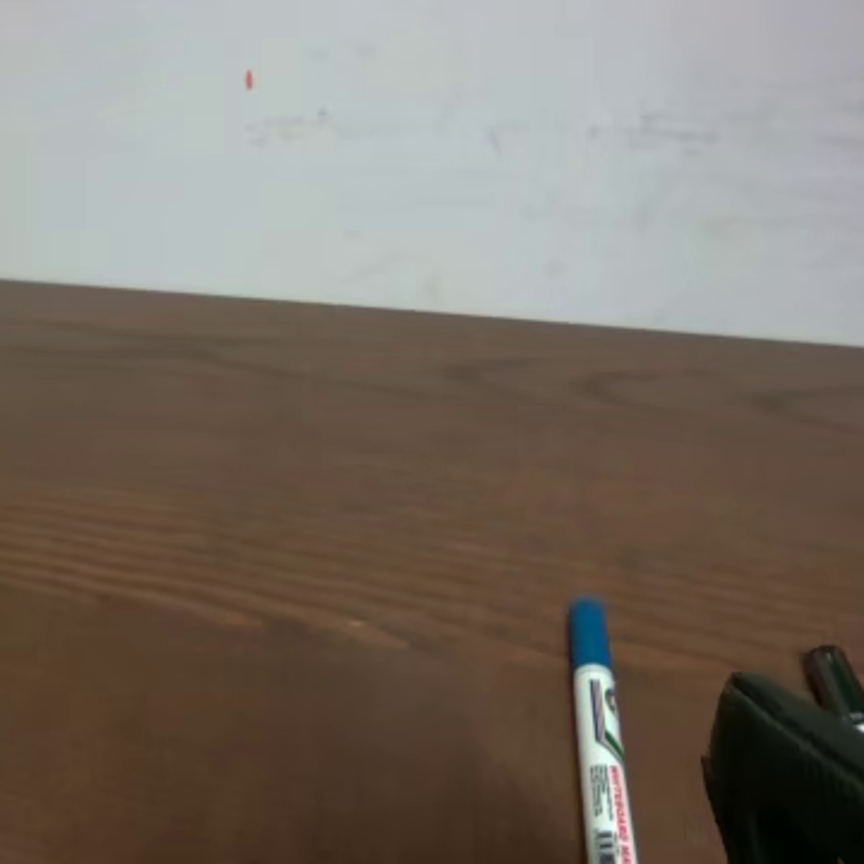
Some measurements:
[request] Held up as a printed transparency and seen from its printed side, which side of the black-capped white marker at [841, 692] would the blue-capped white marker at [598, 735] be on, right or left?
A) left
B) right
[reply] A
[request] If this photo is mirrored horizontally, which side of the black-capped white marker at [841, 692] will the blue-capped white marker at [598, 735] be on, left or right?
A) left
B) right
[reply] B
